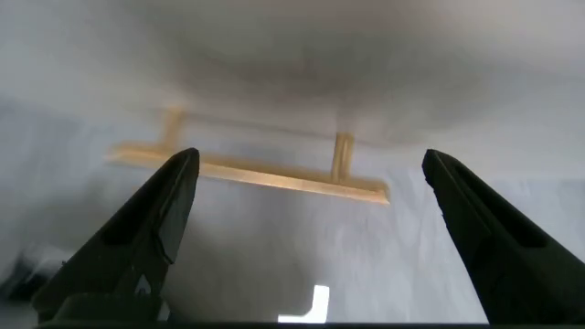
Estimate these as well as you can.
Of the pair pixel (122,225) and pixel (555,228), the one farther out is pixel (555,228).
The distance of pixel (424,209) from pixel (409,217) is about 30 mm.
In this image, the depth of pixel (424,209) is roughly 515 mm.
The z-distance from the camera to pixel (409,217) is 515 mm.
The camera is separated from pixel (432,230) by 512 mm.
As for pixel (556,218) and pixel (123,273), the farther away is pixel (556,218).
